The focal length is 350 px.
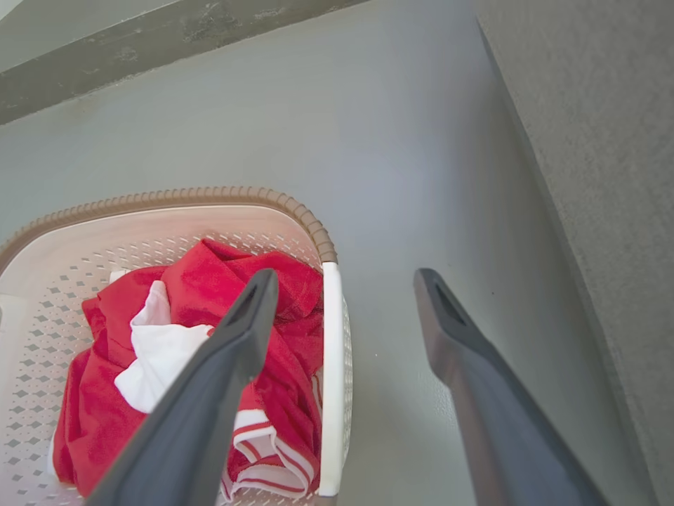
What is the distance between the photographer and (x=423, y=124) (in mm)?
355

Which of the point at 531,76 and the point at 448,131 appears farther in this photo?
the point at 448,131

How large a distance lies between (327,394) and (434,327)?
0.083 m

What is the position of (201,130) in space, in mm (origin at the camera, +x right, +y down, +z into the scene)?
(-168, -153, 425)

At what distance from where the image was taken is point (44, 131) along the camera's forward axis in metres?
0.504

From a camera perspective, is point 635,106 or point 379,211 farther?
point 379,211

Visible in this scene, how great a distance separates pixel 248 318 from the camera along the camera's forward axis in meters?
0.088

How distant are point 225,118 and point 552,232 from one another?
377 millimetres

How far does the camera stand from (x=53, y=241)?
0.829 ft

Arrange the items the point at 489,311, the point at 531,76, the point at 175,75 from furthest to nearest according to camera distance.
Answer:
the point at 175,75
the point at 489,311
the point at 531,76

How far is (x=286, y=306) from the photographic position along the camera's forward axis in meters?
0.259

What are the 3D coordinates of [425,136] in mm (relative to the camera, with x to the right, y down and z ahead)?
(90, -118, 349)

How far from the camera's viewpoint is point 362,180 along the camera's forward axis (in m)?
0.348

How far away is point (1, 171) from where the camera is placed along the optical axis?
0.498 metres

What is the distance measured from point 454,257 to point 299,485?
21.2 cm

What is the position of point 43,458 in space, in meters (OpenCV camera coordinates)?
(-0.224, 0.157, 0.249)

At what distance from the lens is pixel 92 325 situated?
30.0cm

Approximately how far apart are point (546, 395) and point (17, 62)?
743mm

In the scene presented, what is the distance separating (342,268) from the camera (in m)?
0.319

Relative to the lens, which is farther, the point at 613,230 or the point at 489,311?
the point at 489,311

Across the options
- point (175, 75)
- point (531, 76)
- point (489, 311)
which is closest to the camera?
point (531, 76)

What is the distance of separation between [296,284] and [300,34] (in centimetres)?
35.6

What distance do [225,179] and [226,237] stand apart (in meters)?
0.167
